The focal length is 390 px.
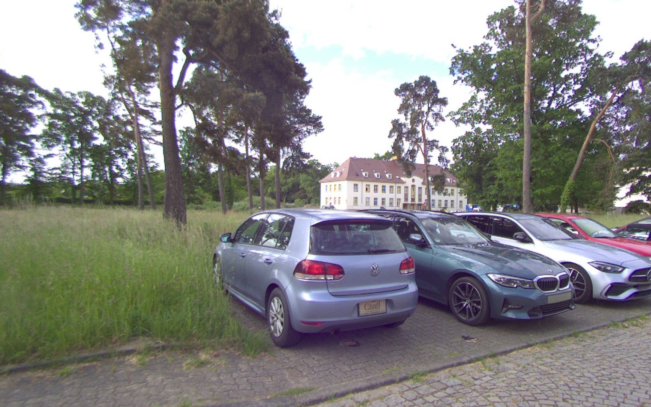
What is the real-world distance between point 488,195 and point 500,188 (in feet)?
8.44

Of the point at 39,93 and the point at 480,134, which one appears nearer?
the point at 480,134

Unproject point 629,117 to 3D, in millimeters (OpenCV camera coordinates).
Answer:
(32484, -8825, 40372)

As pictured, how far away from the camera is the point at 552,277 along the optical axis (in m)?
4.98

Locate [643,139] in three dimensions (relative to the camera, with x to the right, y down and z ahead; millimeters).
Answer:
(34733, -6749, 41183)

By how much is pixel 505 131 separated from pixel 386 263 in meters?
48.8

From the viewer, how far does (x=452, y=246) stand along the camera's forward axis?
5.52 meters

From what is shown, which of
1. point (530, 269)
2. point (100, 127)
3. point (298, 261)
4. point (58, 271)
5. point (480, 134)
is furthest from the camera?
point (480, 134)

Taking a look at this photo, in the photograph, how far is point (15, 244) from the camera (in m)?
4.79

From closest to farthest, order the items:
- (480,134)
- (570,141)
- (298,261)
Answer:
(298,261)
(570,141)
(480,134)

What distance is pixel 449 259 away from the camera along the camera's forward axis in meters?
5.56

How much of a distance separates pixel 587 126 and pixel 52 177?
93.5 m

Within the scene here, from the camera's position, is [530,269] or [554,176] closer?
[530,269]

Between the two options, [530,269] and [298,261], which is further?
[530,269]

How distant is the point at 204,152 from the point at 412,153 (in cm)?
5440

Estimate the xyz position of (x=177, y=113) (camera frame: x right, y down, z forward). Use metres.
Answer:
(-2.89, -1.69, 7.79)

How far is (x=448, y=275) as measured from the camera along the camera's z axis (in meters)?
5.64

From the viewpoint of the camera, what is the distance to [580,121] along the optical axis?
169ft

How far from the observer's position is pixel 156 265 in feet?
17.3

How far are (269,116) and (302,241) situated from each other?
667 cm

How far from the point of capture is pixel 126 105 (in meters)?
46.9

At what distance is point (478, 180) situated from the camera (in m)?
77.6

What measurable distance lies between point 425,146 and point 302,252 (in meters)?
61.4
